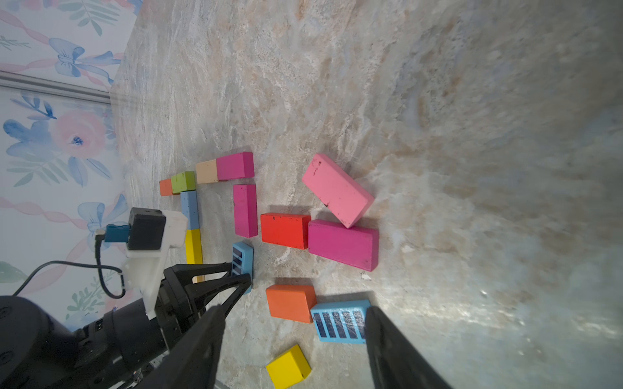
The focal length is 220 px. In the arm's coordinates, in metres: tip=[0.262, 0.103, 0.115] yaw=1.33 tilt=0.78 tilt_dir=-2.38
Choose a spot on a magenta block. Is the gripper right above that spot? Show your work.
Magenta block: at (349, 246)
Going straight down, the gripper lands at: (383, 254)
Error right in the picture ≈ -0.024 m
Error up in the picture ≈ 0.004 m
Picture right, in the arm's axes = (cos(yaw), sin(yaw)) = (cos(1.33), sin(1.33)) = (0.238, 0.971)
Picture up, in the arm's axes = (-sin(yaw), cos(yaw)) = (-0.971, 0.238)
Move = error right · picture right + error up · picture up = -0.024 · (0.238, 0.971) + 0.004 · (-0.971, 0.238) = (-0.010, -0.022) m
Target = tip + move = (0.262, 0.103) + (-0.010, -0.022) = (0.252, 0.081) m
Length of the move = √((-0.010)² + (-0.022)²) = 0.024 m
Lined up (within 0.02 m)? 0.024 ≥ 0.02, so no
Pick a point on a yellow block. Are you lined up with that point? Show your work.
Yellow block: at (288, 369)
Going straight down, the gripper lands at: (383, 254)
Error right in the picture ≈ -0.095 m
Error up in the picture ≈ -0.141 m
Picture right, in the arm's axes = (cos(yaw), sin(yaw)) = (cos(1.33), sin(1.33)) = (0.238, 0.971)
Picture up, in the arm's axes = (-sin(yaw), cos(yaw)) = (-0.971, 0.238)
Move = error right · picture right + error up · picture up = -0.095 · (0.238, 0.971) + (-0.141) · (-0.971, 0.238) = (0.114, -0.126) m
Target = tip + move = (0.262, 0.103) + (0.114, -0.126) = (0.376, -0.023) m
Length of the move = √(0.114² + (-0.126)²) = 0.170 m
Lined up (within 0.02 m)? 0.170 ≥ 0.02, so no
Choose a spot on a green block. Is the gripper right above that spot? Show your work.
Green block: at (182, 181)
Going straight down, the gripper lands at: (383, 254)
Error right in the picture ≈ -0.329 m
Error up in the picture ≈ 0.048 m
Picture right, in the arm's axes = (cos(yaw), sin(yaw)) = (cos(1.33), sin(1.33)) = (0.238, 0.971)
Picture up, in the arm's axes = (-sin(yaw), cos(yaw)) = (-0.971, 0.238)
Move = error right · picture right + error up · picture up = -0.329 · (0.238, 0.971) + 0.048 · (-0.971, 0.238) = (-0.125, -0.308) m
Target = tip + move = (0.262, 0.103) + (-0.125, -0.308) = (0.137, -0.205) m
Length of the move = √((-0.125)² + (-0.308)²) = 0.332 m
Lined up (within 0.02 m)? 0.332 ≥ 0.02, so no
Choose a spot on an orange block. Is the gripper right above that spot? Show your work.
Orange block: at (290, 299)
Going straight down, the gripper lands at: (383, 254)
Error right in the picture ≈ -0.091 m
Error up in the picture ≈ -0.062 m
Picture right, in the arm's axes = (cos(yaw), sin(yaw)) = (cos(1.33), sin(1.33)) = (0.238, 0.971)
Picture up, in the arm's axes = (-sin(yaw), cos(yaw)) = (-0.971, 0.238)
Move = error right · picture right + error up · picture up = -0.091 · (0.238, 0.971) + (-0.062) · (-0.971, 0.238) = (0.039, -0.103) m
Target = tip + move = (0.262, 0.103) + (0.039, -0.103) = (0.301, 0.000) m
Length of the move = √(0.039² + (-0.103)²) = 0.110 m
Lined up (within 0.02 m)? 0.110 ≥ 0.02, so no
